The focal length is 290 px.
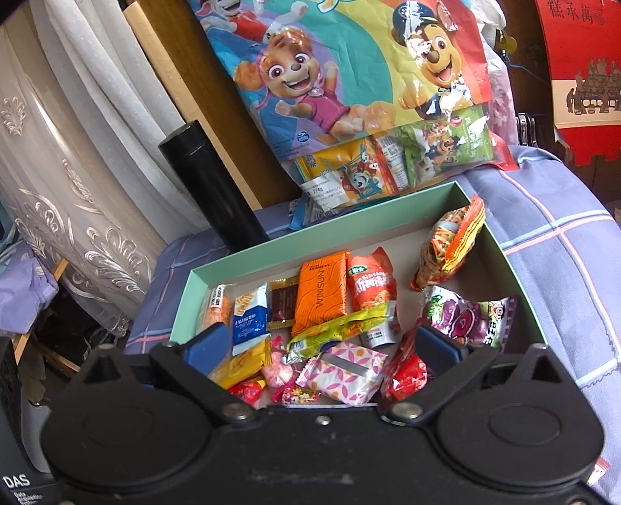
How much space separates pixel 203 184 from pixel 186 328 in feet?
0.624

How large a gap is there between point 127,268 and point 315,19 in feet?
1.984

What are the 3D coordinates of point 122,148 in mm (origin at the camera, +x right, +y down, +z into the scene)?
(-368, -200, 414)

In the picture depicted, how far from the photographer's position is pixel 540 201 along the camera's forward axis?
28.4 centimetres

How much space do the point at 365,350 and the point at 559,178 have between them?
0.379 metres

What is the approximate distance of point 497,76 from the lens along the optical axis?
328 mm

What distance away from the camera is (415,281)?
0.287 meters

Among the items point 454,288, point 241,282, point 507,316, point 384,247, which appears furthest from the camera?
point 241,282

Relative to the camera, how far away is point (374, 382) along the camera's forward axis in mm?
231

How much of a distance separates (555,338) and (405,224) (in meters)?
0.217

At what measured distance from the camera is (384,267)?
0.320 meters

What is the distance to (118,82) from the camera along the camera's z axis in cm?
30.5

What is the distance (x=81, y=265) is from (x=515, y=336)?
748 mm

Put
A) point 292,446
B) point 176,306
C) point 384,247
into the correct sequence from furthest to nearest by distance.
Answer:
point 176,306, point 384,247, point 292,446

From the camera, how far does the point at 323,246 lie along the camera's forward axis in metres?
0.362

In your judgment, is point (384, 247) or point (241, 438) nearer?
point (241, 438)

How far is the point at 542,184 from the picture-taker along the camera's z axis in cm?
31.0

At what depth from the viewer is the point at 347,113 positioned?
32.3 centimetres

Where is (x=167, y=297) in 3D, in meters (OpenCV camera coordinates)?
(-0.283, 0.075, 0.475)

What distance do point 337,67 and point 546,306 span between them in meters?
0.352

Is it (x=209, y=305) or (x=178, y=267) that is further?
(x=178, y=267)

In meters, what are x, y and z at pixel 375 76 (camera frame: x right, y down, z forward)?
(0.066, -0.217, 0.295)
